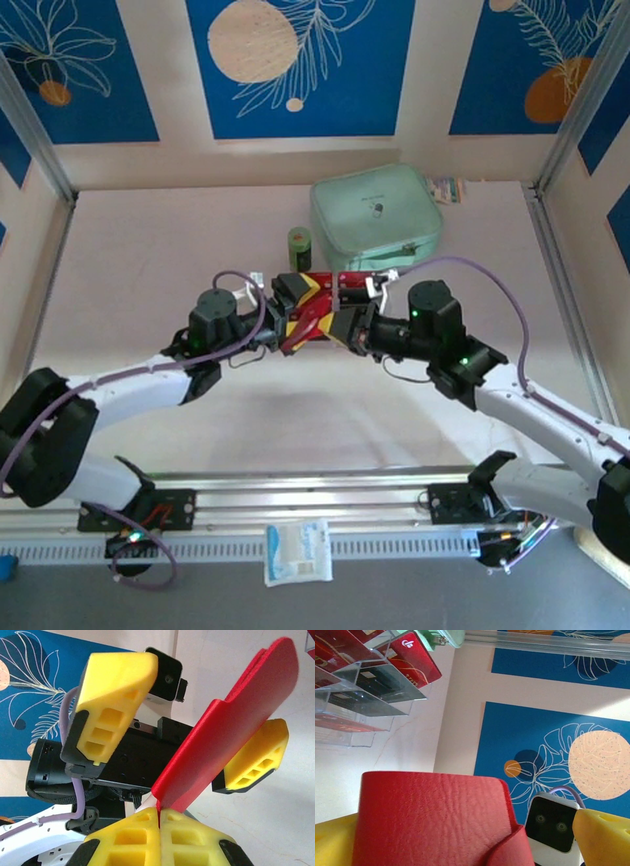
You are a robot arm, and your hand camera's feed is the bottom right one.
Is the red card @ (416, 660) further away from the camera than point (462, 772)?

no

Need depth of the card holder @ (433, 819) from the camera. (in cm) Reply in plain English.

The distance from the camera to the card holder @ (433, 819) is 6.5 cm.

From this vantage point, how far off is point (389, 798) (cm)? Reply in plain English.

Point (389, 798) lies at roughly 6.5 cm from the camera.

